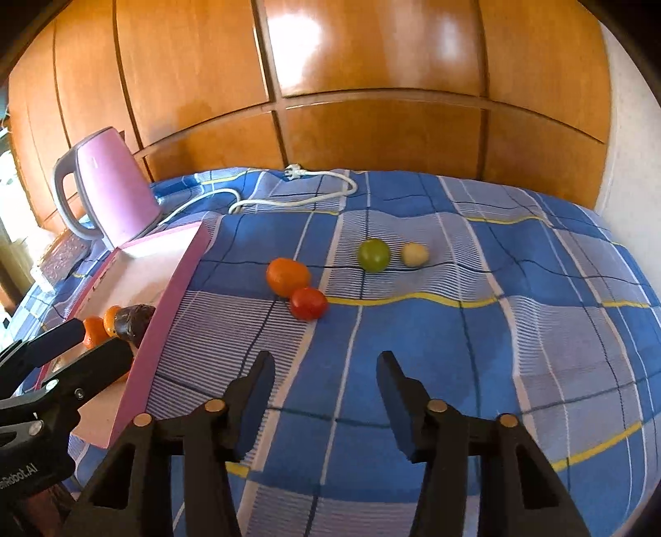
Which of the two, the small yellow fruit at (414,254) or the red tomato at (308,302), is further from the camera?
the small yellow fruit

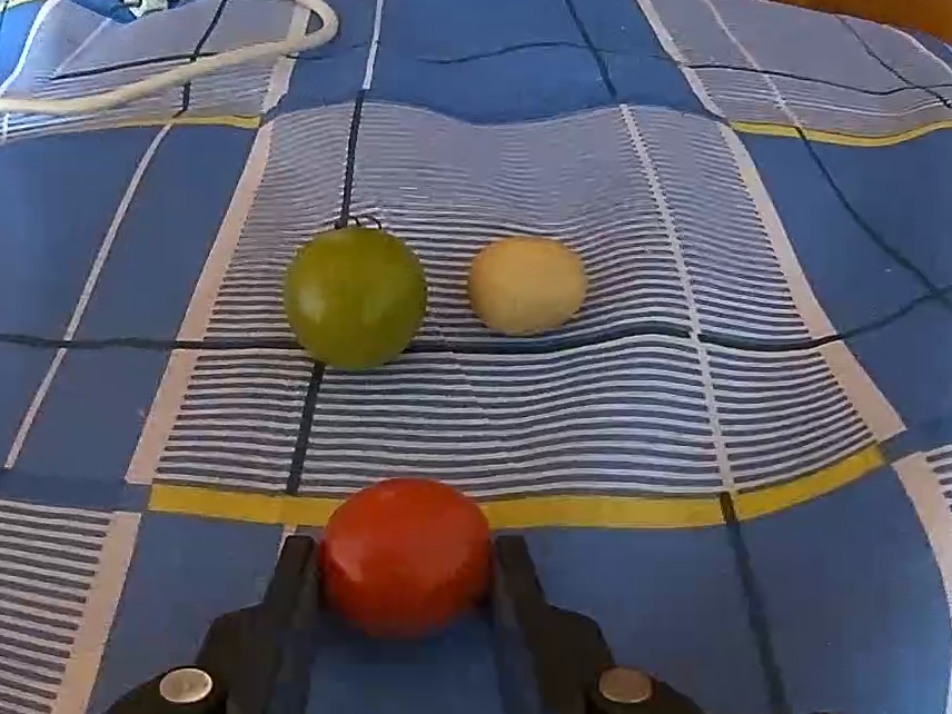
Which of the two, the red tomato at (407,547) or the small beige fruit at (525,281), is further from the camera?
the small beige fruit

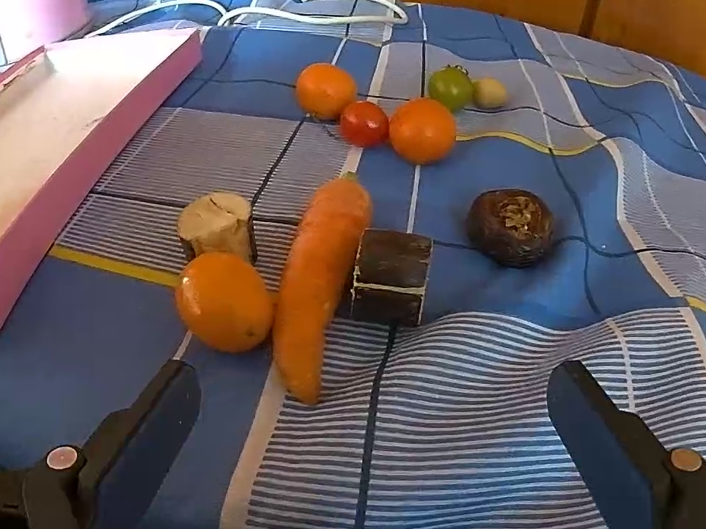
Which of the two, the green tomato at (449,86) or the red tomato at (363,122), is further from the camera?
the green tomato

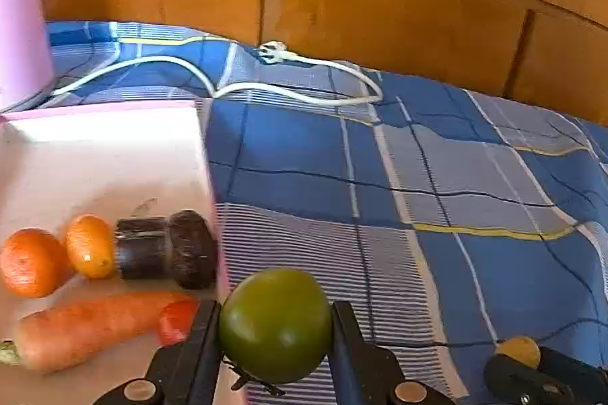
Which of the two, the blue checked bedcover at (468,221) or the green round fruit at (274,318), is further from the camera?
the blue checked bedcover

